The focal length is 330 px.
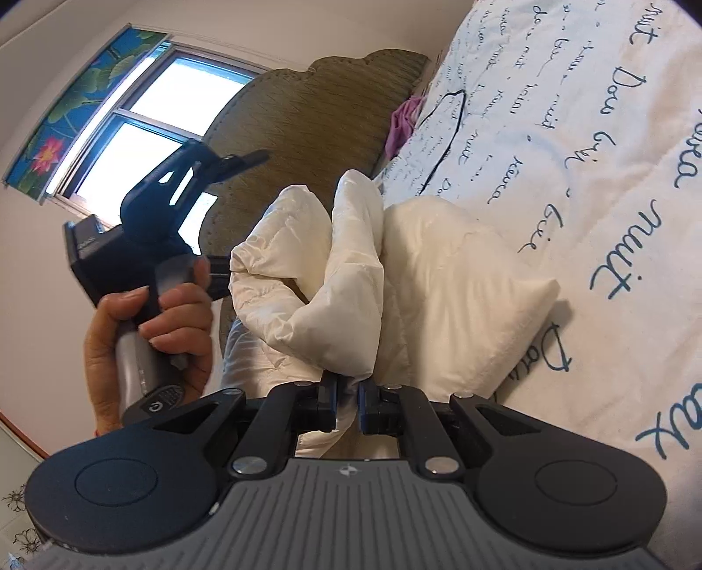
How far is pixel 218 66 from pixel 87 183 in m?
0.94

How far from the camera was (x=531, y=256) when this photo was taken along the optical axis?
0.501 feet

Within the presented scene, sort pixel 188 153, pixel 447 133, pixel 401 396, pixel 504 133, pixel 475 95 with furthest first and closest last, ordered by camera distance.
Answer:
1. pixel 447 133
2. pixel 475 95
3. pixel 504 133
4. pixel 188 153
5. pixel 401 396

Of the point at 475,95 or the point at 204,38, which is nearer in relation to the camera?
the point at 475,95

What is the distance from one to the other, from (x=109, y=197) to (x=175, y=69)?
2.789 feet

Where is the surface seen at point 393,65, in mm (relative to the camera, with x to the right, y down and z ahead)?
(277, -1344, 1560)

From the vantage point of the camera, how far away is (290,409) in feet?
0.27

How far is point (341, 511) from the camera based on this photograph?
45 millimetres

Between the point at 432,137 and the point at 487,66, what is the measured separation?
17.4 cm

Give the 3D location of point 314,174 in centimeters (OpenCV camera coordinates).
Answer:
(-13.6, -51.9, 134.4)

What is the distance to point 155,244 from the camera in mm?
215

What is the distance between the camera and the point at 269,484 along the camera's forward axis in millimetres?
51

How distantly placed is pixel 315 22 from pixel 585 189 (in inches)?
85.24

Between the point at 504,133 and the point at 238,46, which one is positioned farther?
the point at 238,46

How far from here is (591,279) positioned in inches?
4.17

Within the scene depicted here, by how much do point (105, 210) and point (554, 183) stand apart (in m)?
1.68

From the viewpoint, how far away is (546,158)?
161 millimetres

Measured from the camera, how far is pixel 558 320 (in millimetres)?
117

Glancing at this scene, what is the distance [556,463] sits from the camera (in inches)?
1.98

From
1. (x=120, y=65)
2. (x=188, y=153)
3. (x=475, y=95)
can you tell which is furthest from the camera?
(x=120, y=65)

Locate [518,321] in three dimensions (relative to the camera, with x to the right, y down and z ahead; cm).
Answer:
(6.3, 1.0, 10.8)

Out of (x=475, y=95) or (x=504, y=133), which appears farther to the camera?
(x=475, y=95)

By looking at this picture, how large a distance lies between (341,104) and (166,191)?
150.7cm
